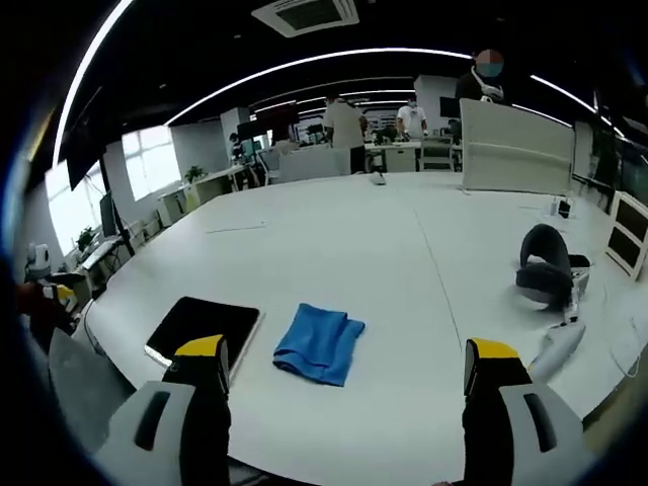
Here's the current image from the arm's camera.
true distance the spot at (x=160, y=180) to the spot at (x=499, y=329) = 575 cm
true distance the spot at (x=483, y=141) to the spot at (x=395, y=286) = 78 cm
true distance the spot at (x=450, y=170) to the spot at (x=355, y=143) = 135 cm
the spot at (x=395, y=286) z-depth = 34 cm
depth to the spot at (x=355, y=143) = 209 cm
